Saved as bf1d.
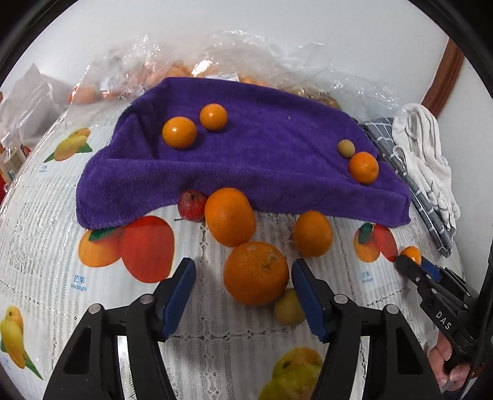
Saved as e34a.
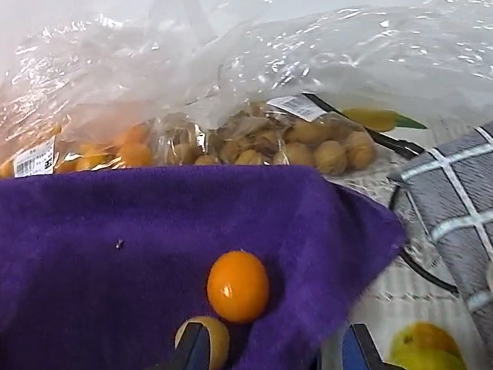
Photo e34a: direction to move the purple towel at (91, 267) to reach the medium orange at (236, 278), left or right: right
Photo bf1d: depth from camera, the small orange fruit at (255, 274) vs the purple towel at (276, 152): closer
